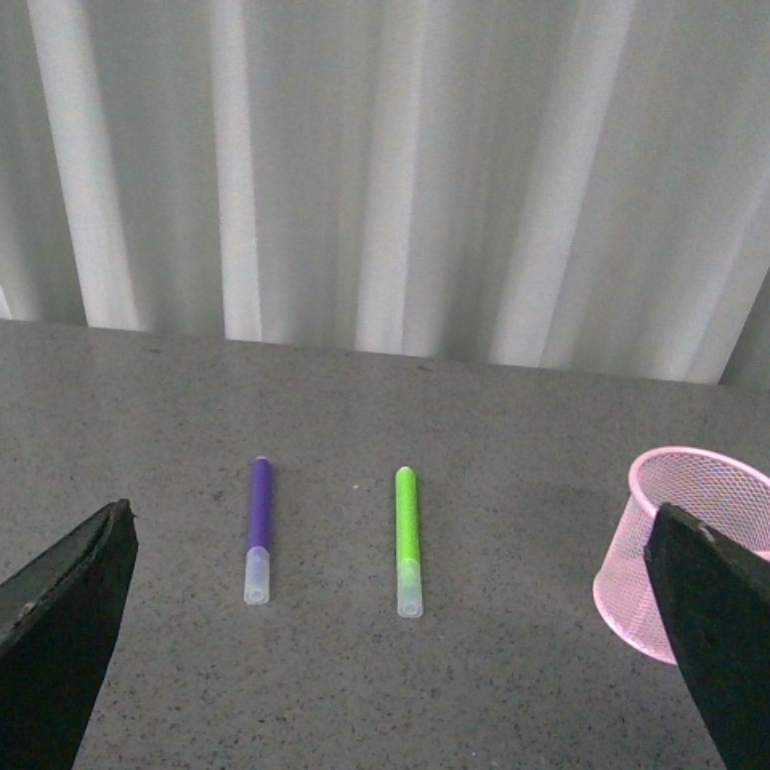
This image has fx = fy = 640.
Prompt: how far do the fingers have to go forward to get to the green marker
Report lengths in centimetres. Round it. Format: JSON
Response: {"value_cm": 25}

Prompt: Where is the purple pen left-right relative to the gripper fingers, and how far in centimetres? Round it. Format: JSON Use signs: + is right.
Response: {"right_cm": -6}

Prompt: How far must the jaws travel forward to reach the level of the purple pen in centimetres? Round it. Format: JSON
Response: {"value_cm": 26}

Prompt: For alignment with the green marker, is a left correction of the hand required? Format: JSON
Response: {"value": false}

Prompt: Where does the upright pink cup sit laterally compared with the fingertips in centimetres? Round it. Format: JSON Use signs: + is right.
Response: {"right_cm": 23}

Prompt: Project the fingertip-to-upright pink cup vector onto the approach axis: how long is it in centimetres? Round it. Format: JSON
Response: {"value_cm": 23}

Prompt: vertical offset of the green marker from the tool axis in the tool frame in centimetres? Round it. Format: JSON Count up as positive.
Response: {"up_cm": -23}

